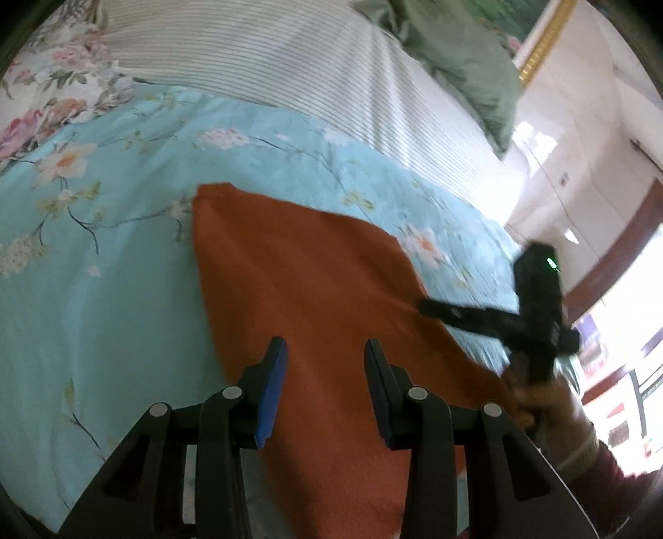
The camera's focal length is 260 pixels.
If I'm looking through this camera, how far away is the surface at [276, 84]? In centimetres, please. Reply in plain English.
Measured from the camera, the surface at [276, 84] is 38.7 centimetres away.

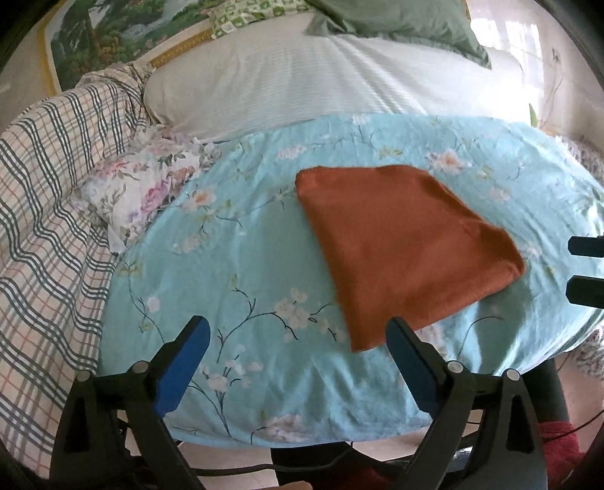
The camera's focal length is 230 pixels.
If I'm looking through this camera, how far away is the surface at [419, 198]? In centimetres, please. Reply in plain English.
Measured from the camera, the surface at [419, 198] is 30.9 centimetres away.

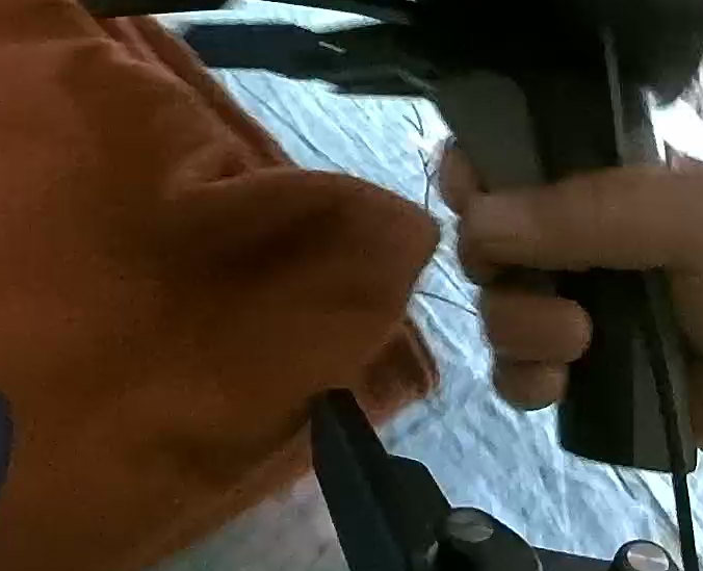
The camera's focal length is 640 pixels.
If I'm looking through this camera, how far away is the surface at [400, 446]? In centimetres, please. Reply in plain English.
Measured from the camera, the surface at [400, 446] is 19.2 centimetres away.

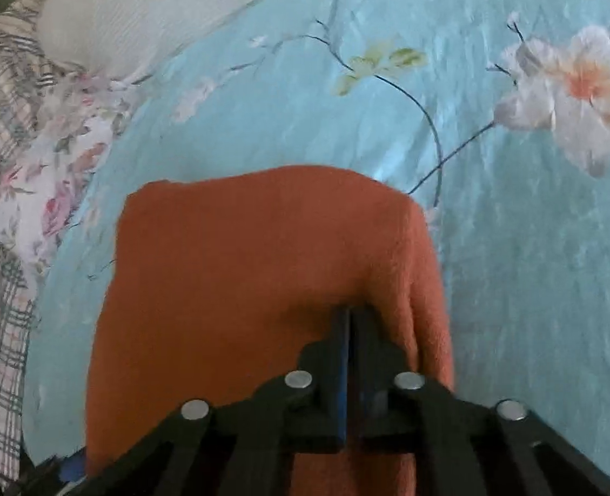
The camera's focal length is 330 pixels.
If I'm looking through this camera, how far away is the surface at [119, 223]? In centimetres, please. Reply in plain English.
Measured from the camera, the surface at [119, 223] is 24.8 centimetres away.

